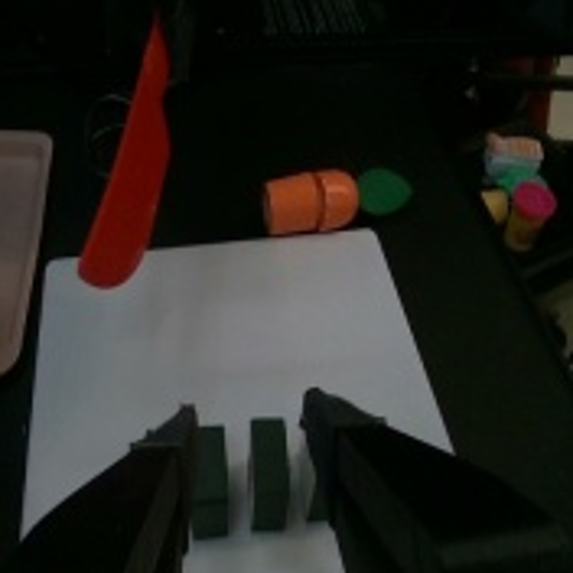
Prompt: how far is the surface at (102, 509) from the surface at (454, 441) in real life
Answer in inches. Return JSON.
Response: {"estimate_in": 11.7}

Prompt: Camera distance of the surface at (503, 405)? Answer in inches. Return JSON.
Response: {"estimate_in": 14.2}

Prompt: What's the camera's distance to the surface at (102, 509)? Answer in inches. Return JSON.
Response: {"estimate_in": 3.3}

